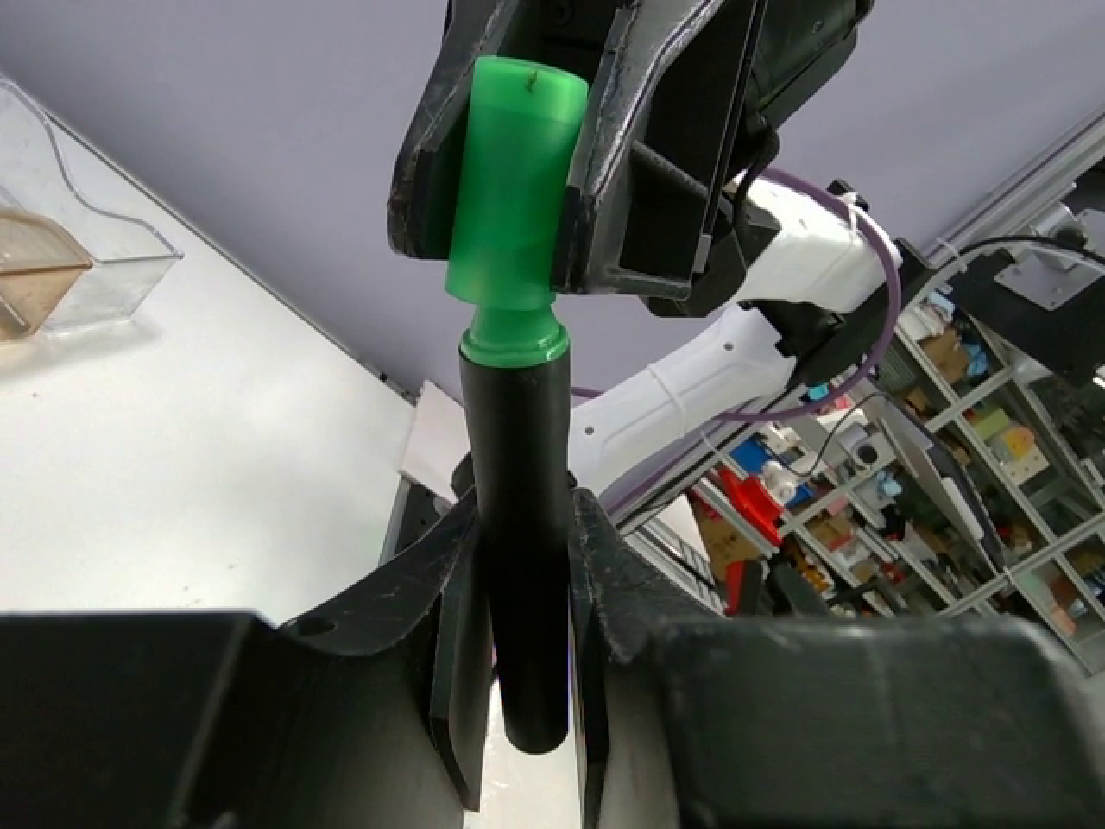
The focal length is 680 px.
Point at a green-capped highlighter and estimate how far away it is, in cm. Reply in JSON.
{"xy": [527, 104], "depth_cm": 8.4}
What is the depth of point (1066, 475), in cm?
406.2
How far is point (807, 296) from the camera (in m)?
0.436
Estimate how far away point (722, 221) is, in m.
0.290
